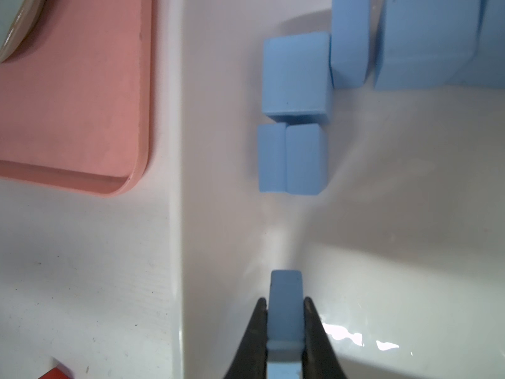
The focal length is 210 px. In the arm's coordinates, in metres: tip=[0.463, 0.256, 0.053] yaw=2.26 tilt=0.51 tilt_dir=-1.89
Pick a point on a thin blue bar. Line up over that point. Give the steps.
Thin blue bar: at (286, 285)
Where the gripper would land: (285, 308)
Offset right in the picture ≈ 0.000 m
Offset up in the picture ≈ 0.009 m
Picture right, in the arm's axes = (cos(yaw), sin(yaw)) = (cos(2.26), sin(2.26)) = (-0.636, 0.772)
Picture up, in the arm's axes = (-sin(yaw), cos(yaw)) = (-0.772, -0.636)
Move = offset right · picture right + offset up · picture up = 0.000 · (-0.636, 0.772) + 0.009 · (-0.772, -0.636) = (-0.007, -0.006) m
New position = tip + move = (0.463, 0.256) + (-0.007, -0.006) = (0.456, 0.250) m
Length of the move = √((-0.007)² + (-0.006)²) = 0.009 m
Lined up already (within 0.02 m)? 0.009 < 0.02, so yes
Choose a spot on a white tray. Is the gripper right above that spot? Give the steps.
White tray: at (409, 213)
Where the gripper would land: (285, 308)
Offset right in the picture ≈ 0.056 m
Offset up in the picture ≈ 0.038 m
Picture right, in the arm's axes = (cos(yaw), sin(yaw)) = (cos(2.26), sin(2.26)) = (-0.636, 0.772)
Picture up, in the arm's axes = (-sin(yaw), cos(yaw)) = (-0.772, -0.636)
Move = offset right · picture right + offset up · picture up = 0.056 · (-0.636, 0.772) + 0.038 · (-0.772, -0.636) = (-0.065, 0.019) m
New position = tip + move = (0.463, 0.256) + (-0.065, 0.019) = (0.398, 0.275) m
Length of the move = √((-0.065)² + 0.019²) = 0.068 m
Lined up (within 0.02 m)? 0.068 ≥ 0.02, so no
